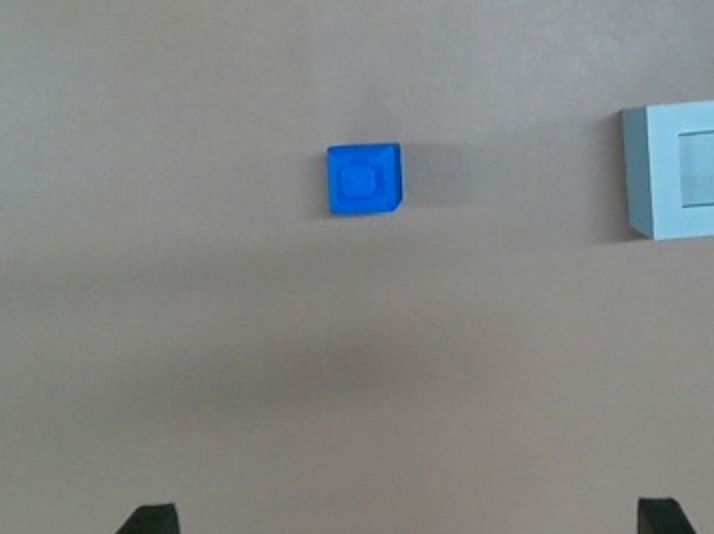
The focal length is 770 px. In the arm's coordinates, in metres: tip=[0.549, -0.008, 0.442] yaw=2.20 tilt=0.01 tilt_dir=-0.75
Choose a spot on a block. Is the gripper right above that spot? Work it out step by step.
Block: pixel (703, 161)
Where the gripper would land: (458, 225)
Error right in the picture ~ 0.170 m
Error up in the picture ~ 0.048 m
Picture right, in the arm's axes = (cos(yaw), sin(yaw)) = (cos(2.20), sin(2.20)) = (-0.589, 0.808)
Picture up, in the arm's axes = (-sin(yaw), cos(yaw)) = (-0.808, -0.589)
Move = error right * picture right + error up * picture up = 0.170 * (-0.589, 0.808) + 0.048 * (-0.808, -0.589) = (-0.139, 0.109) m
Target = tip + move = (0.549, -0.008) + (-0.139, 0.109) = (0.410, 0.101) m
Length of the move = sqrt((-0.139)**2 + 0.109**2) = 0.177 m
Lined up (within 0.02 m)? 0.177 >= 0.02, so no
